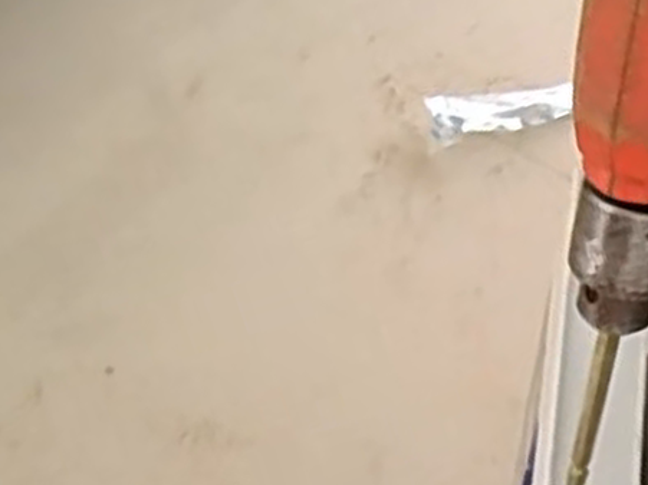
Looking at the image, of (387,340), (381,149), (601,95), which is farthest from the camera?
(381,149)

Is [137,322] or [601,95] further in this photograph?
[137,322]

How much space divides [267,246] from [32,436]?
38.4cm

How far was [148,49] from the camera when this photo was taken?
1.678m

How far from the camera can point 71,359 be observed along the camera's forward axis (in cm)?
133.8

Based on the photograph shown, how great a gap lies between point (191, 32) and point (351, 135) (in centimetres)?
31.3

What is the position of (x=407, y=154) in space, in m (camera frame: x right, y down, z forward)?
(0.115, -0.119, 1.477)

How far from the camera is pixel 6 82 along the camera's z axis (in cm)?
167.7

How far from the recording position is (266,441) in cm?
123.1

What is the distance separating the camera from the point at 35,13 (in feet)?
5.598

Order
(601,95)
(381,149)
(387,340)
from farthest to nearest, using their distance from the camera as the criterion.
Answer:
1. (381,149)
2. (387,340)
3. (601,95)

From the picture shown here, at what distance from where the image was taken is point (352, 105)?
1533 mm

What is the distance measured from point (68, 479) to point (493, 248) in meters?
0.594

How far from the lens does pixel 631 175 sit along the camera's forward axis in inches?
10.87

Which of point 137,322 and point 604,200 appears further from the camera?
point 137,322

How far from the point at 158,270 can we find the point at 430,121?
424 millimetres

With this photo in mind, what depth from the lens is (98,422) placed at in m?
1.276

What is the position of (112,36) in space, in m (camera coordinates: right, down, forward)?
(-0.324, -0.314, 1.687)

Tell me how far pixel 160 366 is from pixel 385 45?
58.9cm

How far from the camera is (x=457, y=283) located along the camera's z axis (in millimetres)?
1341

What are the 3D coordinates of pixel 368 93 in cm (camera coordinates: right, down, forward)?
(6.4, -20.9, 154.2)

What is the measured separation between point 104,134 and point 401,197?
0.513 m

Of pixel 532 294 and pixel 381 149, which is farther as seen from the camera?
pixel 381 149
